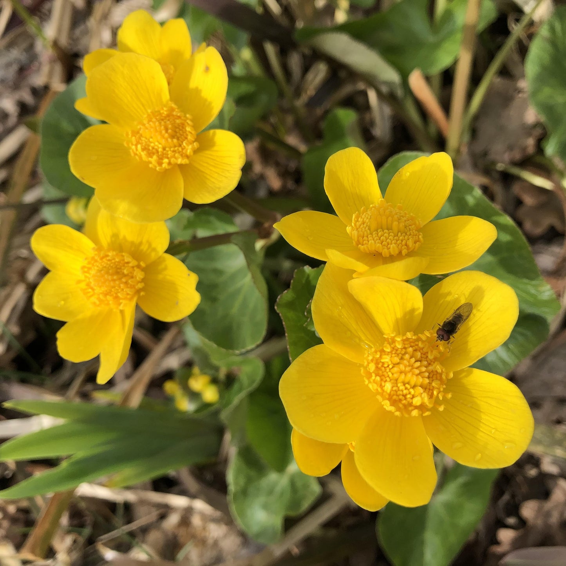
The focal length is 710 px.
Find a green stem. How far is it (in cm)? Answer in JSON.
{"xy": [204, 242], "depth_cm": 13.8}
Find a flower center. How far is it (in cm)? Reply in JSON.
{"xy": [408, 373], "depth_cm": 11.2}
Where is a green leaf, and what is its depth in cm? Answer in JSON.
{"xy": [498, 265], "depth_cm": 14.3}
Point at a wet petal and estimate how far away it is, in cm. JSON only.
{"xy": [481, 420], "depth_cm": 11.4}
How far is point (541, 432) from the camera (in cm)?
15.9
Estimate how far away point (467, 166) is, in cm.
17.8
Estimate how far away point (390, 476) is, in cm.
11.0
